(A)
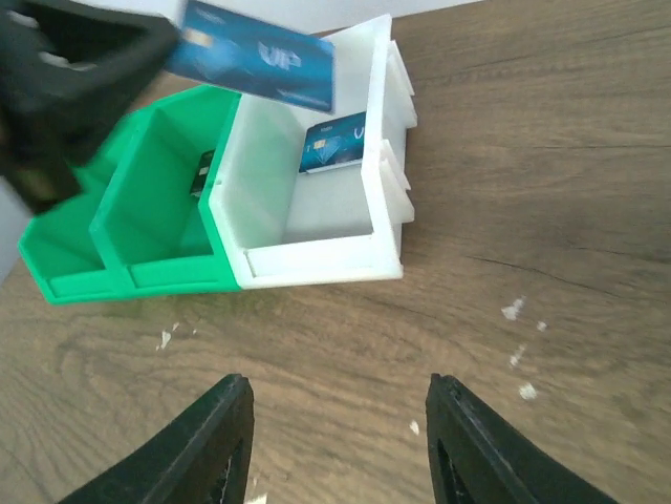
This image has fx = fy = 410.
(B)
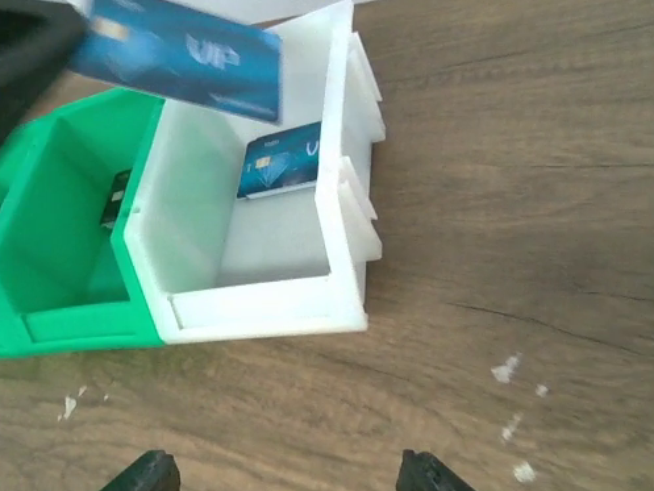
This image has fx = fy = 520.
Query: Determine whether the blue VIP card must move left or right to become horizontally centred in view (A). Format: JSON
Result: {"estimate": "right"}
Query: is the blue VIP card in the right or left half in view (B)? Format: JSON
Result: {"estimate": "left"}
